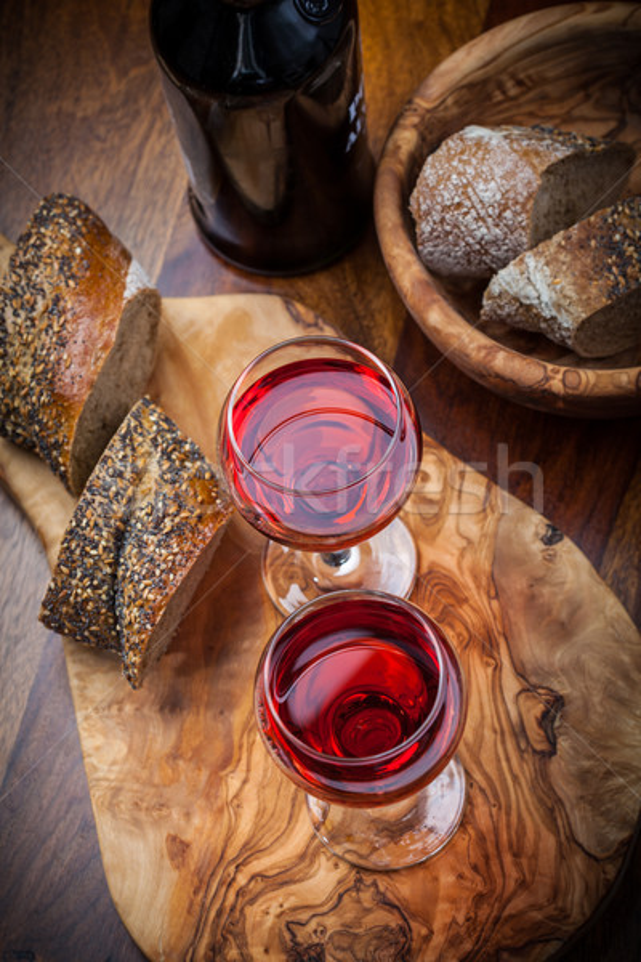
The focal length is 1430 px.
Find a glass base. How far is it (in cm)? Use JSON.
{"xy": [395, 824], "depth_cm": 56.3}
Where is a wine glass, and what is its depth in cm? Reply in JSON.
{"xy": [324, 468], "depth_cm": 56.0}
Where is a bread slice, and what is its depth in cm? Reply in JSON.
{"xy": [137, 542], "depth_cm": 58.9}
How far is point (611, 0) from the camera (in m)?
0.634
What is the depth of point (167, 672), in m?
0.598
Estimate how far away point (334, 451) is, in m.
0.559
